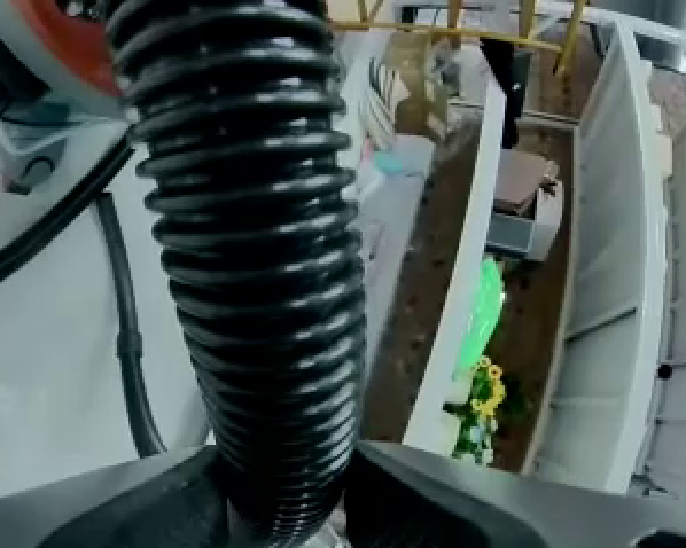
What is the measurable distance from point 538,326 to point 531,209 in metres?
0.460

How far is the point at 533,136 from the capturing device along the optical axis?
1533 mm

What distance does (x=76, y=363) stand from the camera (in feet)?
1.666

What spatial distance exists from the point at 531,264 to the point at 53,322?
1.536 meters

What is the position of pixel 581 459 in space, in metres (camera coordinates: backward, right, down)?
(-0.821, 0.674, 0.500)

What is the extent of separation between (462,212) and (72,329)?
1453 mm

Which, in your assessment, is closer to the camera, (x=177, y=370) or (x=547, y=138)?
(x=177, y=370)

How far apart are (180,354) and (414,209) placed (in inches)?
45.43

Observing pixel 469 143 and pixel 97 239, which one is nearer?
pixel 97 239

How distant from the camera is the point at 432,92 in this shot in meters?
1.122

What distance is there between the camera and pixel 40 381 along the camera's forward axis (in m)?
0.438

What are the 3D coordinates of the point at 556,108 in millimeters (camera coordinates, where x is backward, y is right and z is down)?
(-1544, 1074, -806)

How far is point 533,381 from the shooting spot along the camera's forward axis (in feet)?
4.030

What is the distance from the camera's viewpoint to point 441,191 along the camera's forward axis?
1560 mm

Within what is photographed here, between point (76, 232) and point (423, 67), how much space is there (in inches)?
43.49

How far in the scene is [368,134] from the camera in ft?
3.690

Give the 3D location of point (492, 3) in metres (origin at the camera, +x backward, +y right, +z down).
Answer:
(-1.006, 0.543, -0.922)

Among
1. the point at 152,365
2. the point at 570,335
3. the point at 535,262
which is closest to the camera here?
the point at 152,365

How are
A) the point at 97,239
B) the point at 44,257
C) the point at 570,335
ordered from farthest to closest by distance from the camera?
the point at 570,335
the point at 97,239
the point at 44,257

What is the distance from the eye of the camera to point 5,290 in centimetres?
36.7

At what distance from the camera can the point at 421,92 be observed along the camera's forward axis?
1.134m

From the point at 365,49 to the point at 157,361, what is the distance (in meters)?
1.117

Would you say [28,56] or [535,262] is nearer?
[28,56]
